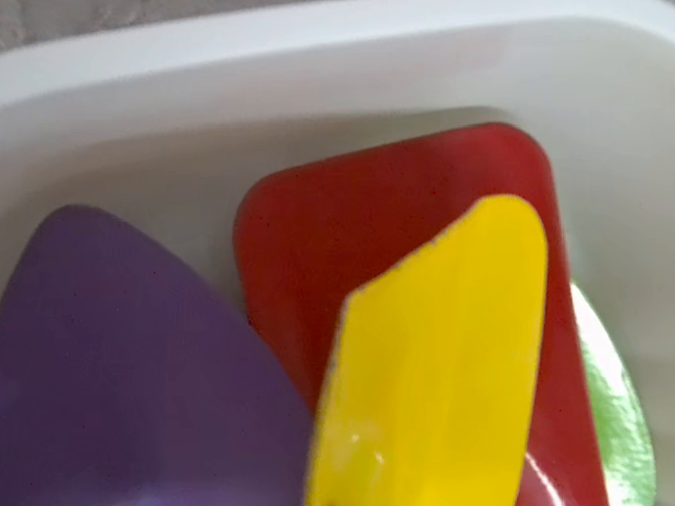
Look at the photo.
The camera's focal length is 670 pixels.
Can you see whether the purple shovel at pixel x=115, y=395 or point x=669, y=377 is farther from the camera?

point x=669, y=377

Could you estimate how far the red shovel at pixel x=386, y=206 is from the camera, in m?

~0.129 m

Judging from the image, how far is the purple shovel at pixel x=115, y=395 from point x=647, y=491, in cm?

~11.4 cm

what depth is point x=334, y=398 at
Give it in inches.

~3.7 in

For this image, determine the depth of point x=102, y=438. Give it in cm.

~12.2 cm

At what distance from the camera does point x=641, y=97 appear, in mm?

~118 mm

